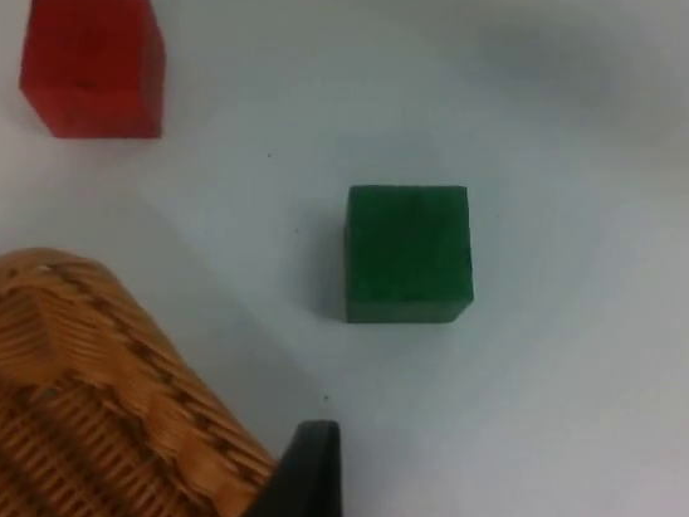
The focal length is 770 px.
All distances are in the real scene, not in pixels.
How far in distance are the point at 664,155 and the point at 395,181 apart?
13.2cm

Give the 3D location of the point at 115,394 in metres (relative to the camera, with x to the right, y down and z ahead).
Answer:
(-0.093, 0.055, 0.317)

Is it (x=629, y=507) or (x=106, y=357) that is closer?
(x=106, y=357)

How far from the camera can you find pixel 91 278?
279 millimetres

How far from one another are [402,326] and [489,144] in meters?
0.101

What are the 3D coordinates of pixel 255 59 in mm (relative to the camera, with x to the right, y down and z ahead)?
(-44, -99, 385)

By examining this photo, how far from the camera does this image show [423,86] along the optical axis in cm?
38.3

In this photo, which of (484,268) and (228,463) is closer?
(228,463)

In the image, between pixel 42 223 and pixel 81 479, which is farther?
pixel 42 223

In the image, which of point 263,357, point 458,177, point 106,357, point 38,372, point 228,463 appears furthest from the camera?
point 458,177

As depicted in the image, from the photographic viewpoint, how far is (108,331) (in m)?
0.274

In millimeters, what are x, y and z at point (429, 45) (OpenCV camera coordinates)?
(43, -107, 390)

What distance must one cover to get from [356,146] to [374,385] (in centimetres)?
11.5

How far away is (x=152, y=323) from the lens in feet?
0.911

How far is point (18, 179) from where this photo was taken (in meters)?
0.362

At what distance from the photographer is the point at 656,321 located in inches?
13.73

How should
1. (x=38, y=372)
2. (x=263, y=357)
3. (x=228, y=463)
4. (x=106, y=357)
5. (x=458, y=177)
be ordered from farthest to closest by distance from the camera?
(x=458, y=177) → (x=263, y=357) → (x=38, y=372) → (x=106, y=357) → (x=228, y=463)

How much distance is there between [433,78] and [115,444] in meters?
0.225

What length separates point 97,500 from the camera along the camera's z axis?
1.014 feet

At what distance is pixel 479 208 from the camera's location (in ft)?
1.193

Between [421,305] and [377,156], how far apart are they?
0.316 feet

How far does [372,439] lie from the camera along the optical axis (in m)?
0.330

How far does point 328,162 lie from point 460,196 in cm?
8.2
